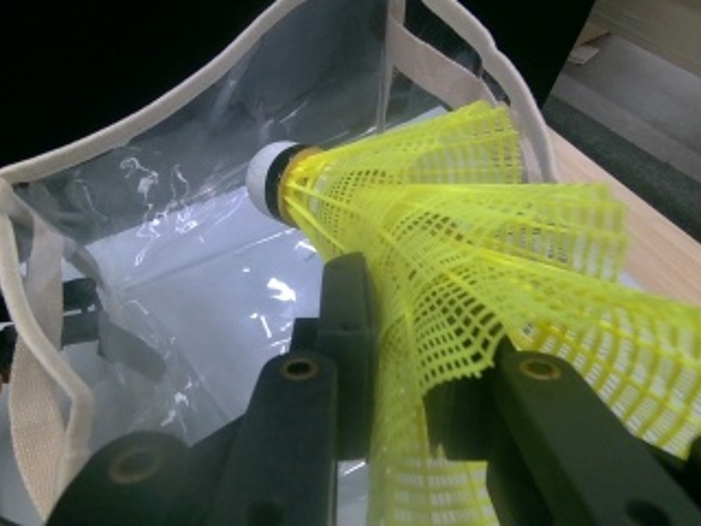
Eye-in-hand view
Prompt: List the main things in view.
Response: Black gripper fingers, yellow shuttlecocks, clear bag with fabric straps

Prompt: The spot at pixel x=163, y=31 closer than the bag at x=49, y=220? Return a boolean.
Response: false

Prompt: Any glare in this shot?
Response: Yes, there are bright reflections on the clear plastic.

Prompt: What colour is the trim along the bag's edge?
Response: Cream or beige

